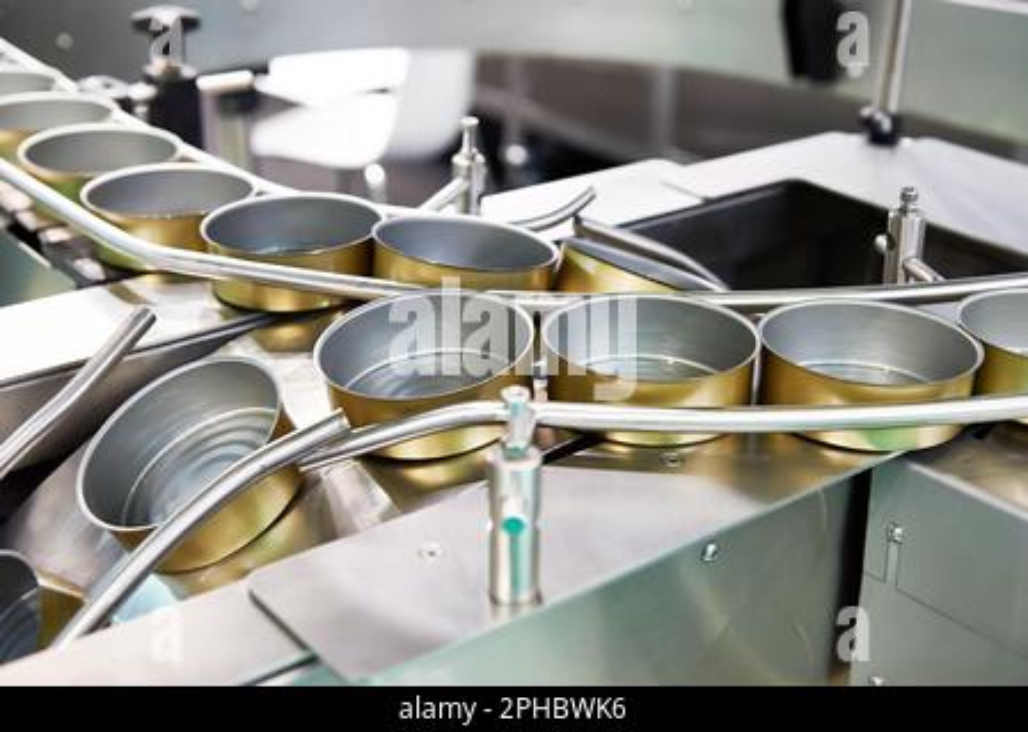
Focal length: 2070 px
**Question:** From the metal clamp at x=516, y=506, how far is the empty tin can at x=866, y=364? No need to be exact. Tell me briefly.
**Answer:** 23 cm or so.

**Question:** The empty tin can at x=866, y=364, length end to end? No need to be exact. Tell me briefly.
**Answer:** Approximately 8 cm.

